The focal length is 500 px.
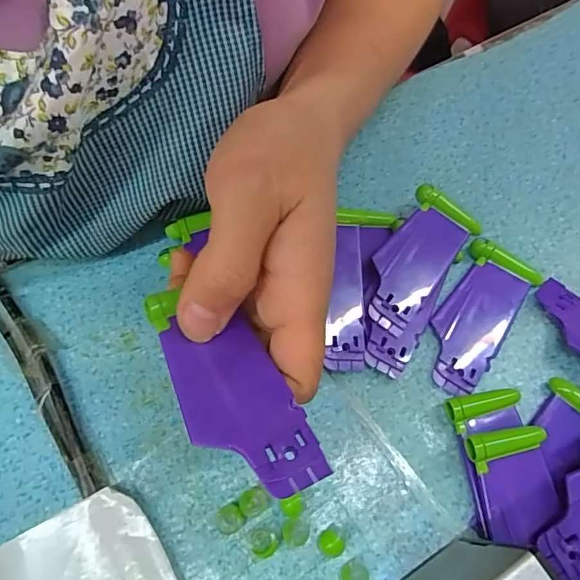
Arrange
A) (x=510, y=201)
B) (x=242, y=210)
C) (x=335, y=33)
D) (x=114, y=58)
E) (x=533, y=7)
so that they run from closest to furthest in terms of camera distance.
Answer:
(x=242, y=210)
(x=114, y=58)
(x=335, y=33)
(x=510, y=201)
(x=533, y=7)

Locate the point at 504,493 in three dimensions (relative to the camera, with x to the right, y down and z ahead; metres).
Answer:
(0.097, 0.092, 0.223)

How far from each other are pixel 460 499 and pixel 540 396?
0.228 feet

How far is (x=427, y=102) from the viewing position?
34.5 centimetres

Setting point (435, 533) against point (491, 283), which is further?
point (491, 283)

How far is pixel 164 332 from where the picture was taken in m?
0.183

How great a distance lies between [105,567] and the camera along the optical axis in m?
0.217

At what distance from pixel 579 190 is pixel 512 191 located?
0.042m

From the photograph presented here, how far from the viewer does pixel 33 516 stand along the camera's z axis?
229mm

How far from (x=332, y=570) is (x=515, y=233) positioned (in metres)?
0.213

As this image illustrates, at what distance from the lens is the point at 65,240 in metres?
0.272

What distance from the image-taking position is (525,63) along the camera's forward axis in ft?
1.190

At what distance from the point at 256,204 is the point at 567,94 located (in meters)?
0.298

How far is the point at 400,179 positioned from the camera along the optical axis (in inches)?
12.51

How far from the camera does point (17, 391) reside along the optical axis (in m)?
0.256

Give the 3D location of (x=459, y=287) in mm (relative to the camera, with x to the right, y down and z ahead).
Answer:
(95, -2, 277)

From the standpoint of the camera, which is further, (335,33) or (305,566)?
(335,33)

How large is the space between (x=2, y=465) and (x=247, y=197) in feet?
0.614

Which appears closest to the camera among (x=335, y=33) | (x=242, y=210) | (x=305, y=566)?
(x=242, y=210)

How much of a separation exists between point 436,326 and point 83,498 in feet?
0.640

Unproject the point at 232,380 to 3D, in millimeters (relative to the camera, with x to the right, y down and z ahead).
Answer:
(-20, 32, 172)

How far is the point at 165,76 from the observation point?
0.722 feet
